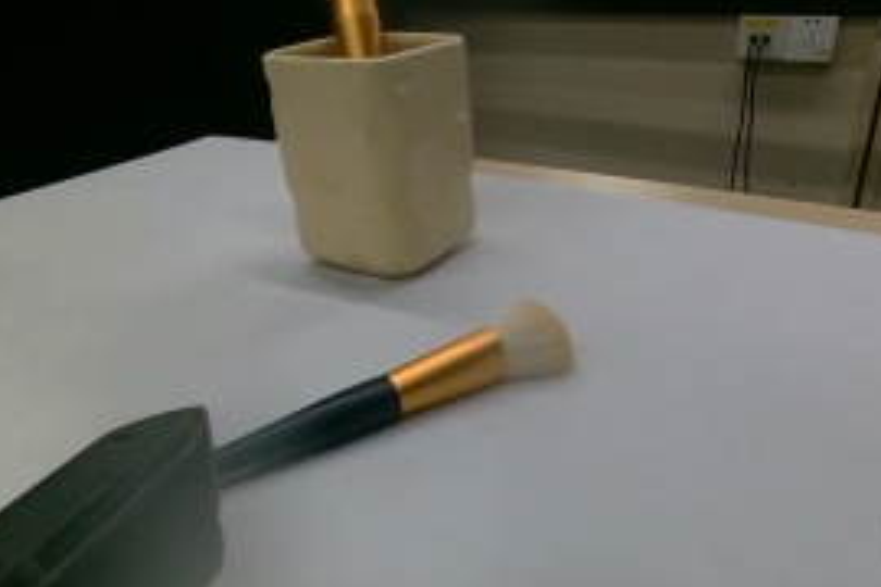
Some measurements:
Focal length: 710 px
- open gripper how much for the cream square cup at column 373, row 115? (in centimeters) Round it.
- 9 cm.
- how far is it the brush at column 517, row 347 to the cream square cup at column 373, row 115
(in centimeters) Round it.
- 13 cm.
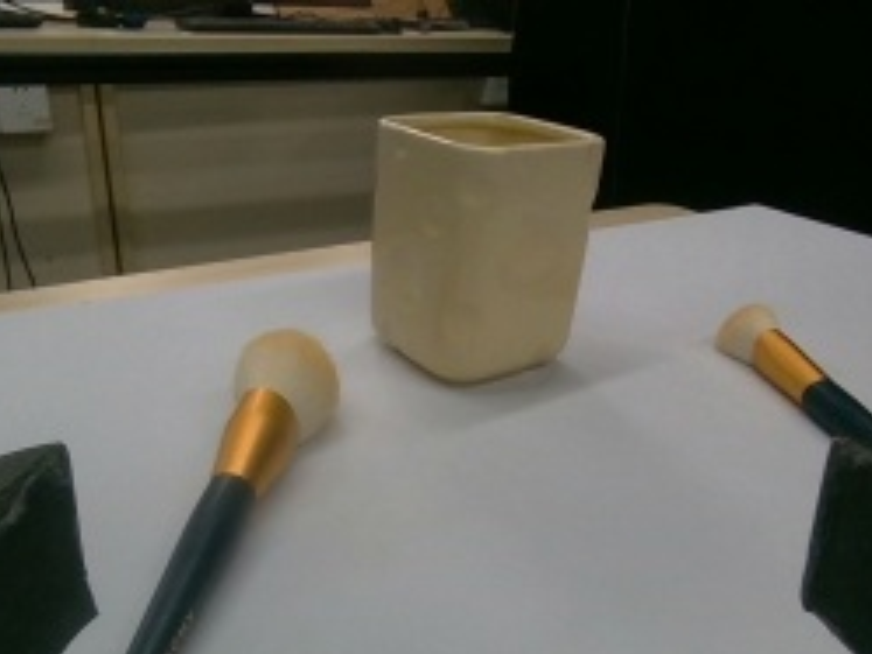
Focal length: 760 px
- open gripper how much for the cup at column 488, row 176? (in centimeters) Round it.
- 10 cm.
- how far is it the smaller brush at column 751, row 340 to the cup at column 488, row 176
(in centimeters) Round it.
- 18 cm.
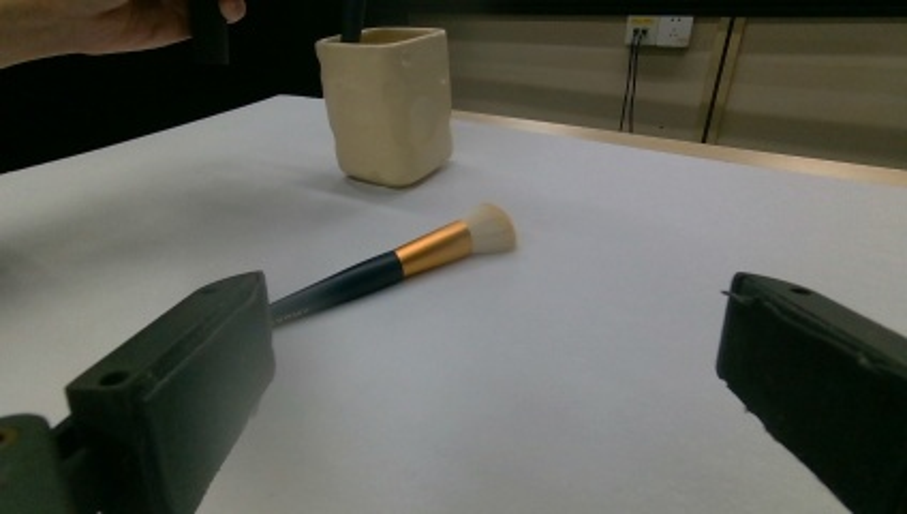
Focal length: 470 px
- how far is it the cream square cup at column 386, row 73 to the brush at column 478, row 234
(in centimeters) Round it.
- 14 cm.
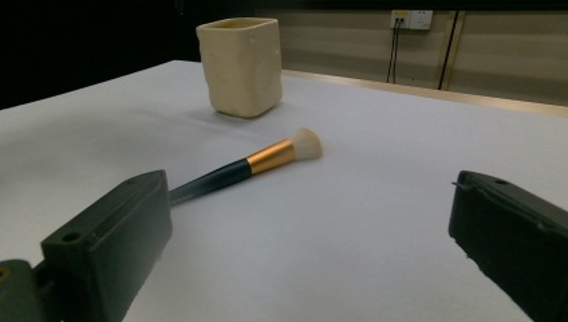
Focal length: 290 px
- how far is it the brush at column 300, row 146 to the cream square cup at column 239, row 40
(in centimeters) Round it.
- 14 cm.
